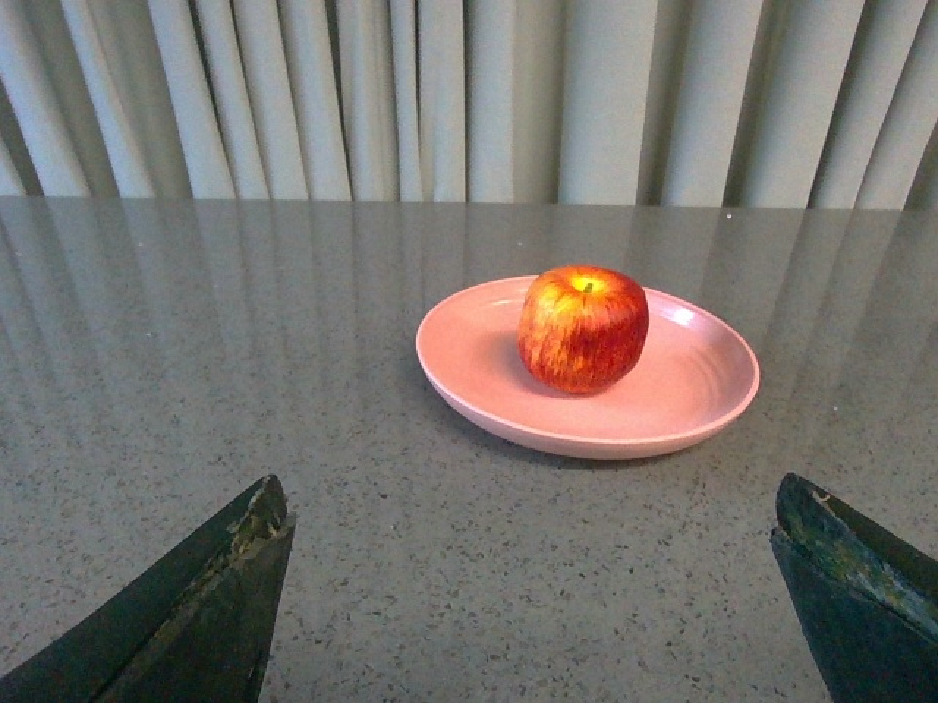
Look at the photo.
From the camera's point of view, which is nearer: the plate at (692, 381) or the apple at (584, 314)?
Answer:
the apple
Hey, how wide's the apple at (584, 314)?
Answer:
around 67 mm
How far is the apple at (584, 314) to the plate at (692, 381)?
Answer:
around 96 mm
